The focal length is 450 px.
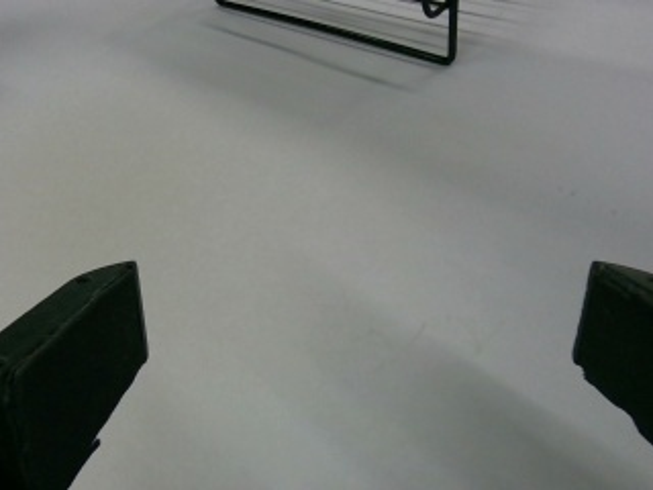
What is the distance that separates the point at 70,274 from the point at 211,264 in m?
0.067

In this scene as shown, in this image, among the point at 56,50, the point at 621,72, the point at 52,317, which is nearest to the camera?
the point at 52,317

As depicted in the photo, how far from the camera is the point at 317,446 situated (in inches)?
5.31

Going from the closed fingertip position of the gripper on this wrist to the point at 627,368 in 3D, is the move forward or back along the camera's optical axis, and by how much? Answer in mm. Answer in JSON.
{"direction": "back", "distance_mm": 35}

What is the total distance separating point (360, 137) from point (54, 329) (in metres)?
0.170

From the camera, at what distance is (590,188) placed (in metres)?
0.172

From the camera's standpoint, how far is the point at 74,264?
19.9cm

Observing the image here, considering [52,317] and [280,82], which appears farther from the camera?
[280,82]

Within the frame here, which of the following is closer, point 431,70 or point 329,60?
point 431,70

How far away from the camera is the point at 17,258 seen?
208mm

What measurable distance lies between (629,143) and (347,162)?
11.5 cm

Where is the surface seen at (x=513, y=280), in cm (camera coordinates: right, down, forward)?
(6.5, 1.2, 15.5)

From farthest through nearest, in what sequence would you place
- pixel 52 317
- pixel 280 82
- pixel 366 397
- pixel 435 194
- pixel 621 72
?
pixel 280 82, pixel 621 72, pixel 435 194, pixel 366 397, pixel 52 317

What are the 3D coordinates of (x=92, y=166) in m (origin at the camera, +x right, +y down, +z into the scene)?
(-0.128, -0.043, 0.240)

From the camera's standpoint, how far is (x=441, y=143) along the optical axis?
20.0 centimetres

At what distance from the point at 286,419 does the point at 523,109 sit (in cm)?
16.8

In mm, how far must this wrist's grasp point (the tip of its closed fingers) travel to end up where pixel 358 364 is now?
48

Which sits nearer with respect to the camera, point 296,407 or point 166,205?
point 296,407

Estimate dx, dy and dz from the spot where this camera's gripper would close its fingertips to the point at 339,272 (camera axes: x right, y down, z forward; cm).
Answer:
(-0.2, 0.4, 5.7)

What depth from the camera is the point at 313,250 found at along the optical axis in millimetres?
178

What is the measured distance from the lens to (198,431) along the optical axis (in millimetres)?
143

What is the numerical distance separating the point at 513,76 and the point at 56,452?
0.761 feet

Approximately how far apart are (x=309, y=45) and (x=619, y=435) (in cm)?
24.6

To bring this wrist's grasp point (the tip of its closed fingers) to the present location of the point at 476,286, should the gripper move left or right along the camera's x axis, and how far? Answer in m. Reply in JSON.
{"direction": "right", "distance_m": 0.046}

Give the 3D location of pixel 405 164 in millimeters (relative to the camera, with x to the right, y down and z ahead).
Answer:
(35, -36, 197)

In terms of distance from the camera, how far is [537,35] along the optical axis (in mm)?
234

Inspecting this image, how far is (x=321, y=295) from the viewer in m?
0.166
